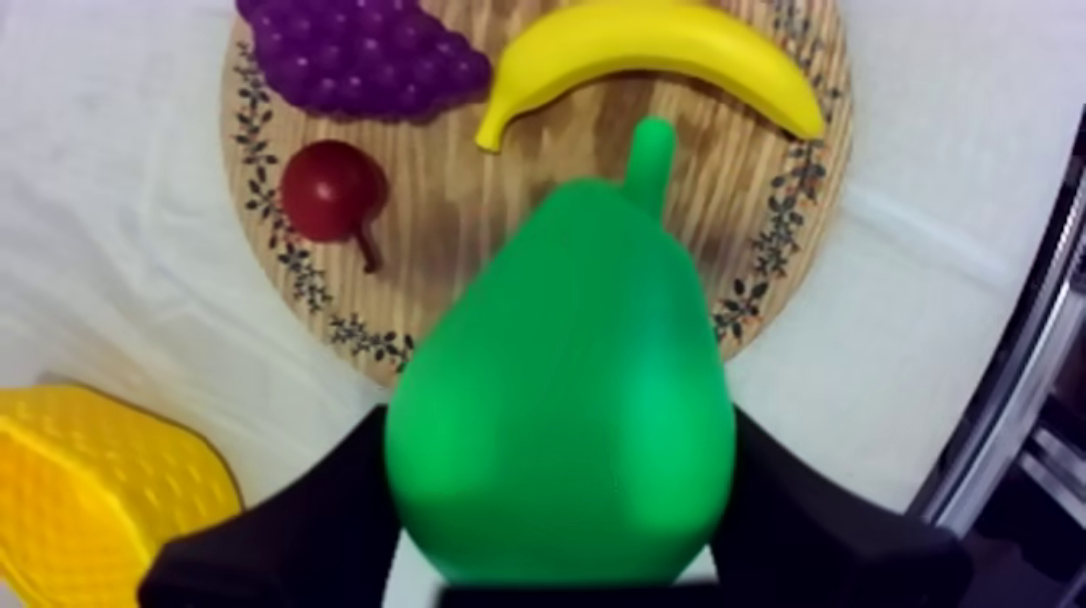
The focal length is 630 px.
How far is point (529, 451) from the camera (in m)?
0.10
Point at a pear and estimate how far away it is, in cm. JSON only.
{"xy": [558, 388], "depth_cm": 9.8}
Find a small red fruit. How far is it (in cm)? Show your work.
Position in the image: (332, 186)
Endpoints: (318, 241), (364, 152)
Apparent size = sqrt((364 - 318)**2 + (241 - 152)**2) = 100 px
Actual size ~ 5.0 cm
Depth = focal length * actual size / apparent size = 630 * 5.0 / 100 = 31.5 cm
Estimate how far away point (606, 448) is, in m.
0.10
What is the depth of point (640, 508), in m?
0.09
